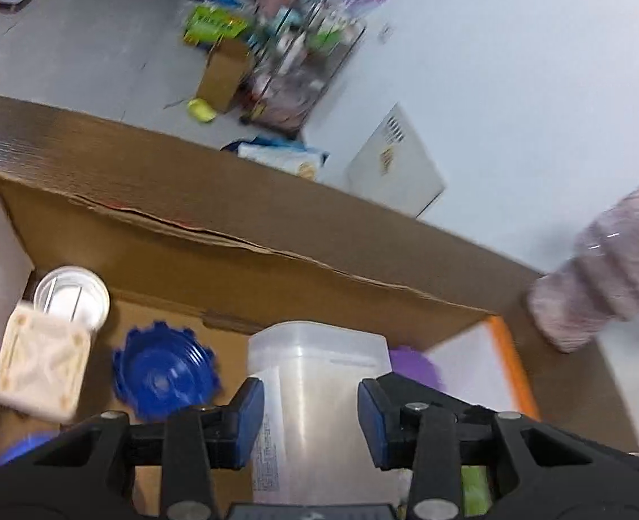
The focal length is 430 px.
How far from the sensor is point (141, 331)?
19.5cm

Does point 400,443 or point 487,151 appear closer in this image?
point 400,443

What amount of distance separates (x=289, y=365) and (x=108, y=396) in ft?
0.34

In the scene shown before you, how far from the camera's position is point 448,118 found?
3.651 feet

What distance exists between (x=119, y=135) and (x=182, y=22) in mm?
2661

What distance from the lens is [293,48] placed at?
1.67 m

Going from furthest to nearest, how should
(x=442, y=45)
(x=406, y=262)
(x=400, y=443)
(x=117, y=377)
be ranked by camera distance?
(x=442, y=45), (x=406, y=262), (x=117, y=377), (x=400, y=443)

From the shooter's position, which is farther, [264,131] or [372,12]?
[264,131]

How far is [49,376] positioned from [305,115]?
192.6 centimetres

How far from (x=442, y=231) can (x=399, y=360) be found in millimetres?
255

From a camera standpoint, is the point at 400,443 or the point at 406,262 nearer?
the point at 400,443

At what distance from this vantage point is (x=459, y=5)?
114.9 centimetres

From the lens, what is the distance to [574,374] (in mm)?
477

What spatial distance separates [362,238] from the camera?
39.5 centimetres

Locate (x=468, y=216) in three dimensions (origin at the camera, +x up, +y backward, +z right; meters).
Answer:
(0.108, -0.979, 0.361)

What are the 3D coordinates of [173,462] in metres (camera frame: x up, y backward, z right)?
(-0.037, -0.069, -0.027)

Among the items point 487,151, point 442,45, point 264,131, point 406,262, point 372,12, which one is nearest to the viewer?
point 406,262

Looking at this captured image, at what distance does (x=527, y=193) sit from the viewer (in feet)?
2.76

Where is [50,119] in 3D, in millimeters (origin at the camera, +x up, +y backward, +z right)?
(117, -280, -217)

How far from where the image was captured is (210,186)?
329mm

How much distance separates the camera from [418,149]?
118.6cm

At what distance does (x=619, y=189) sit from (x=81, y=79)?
196.3 centimetres

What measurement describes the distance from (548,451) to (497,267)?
0.49 metres
